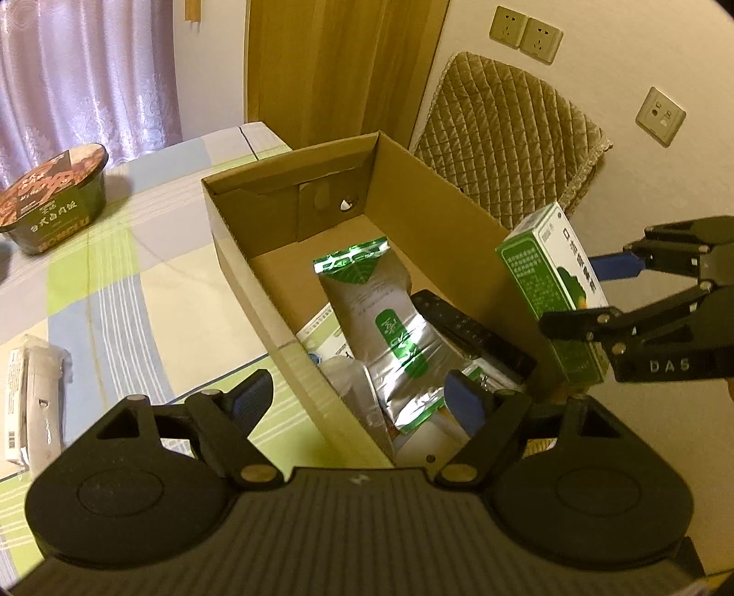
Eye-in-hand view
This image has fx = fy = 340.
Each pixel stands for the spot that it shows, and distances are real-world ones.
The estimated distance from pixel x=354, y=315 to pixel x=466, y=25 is 778 millimetres.
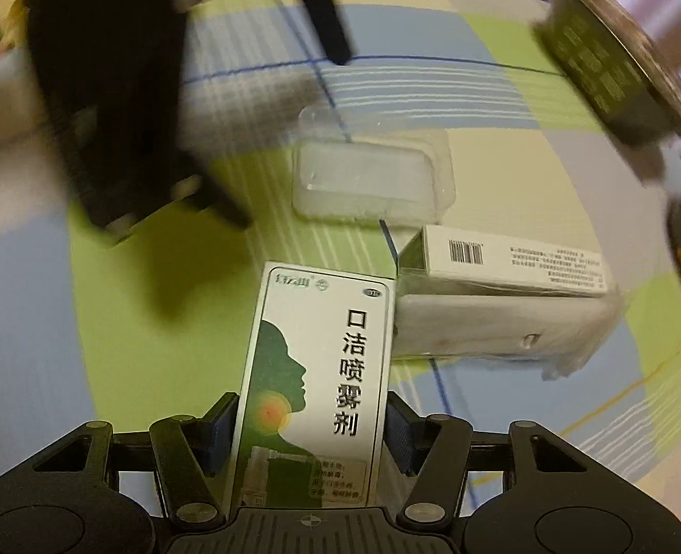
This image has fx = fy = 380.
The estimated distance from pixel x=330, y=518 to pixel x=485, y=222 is 205 millimetres.
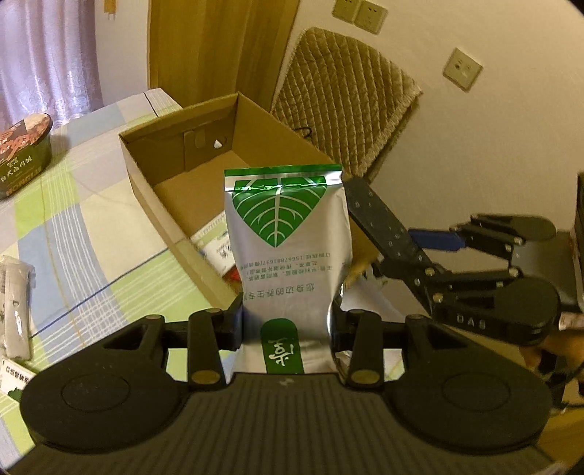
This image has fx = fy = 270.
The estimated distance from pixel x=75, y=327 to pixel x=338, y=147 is 782 millimetres.
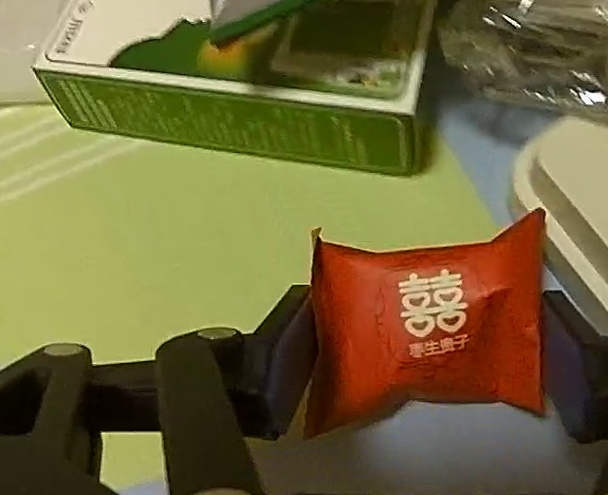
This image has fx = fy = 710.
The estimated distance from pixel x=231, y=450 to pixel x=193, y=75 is 127 millimetres.
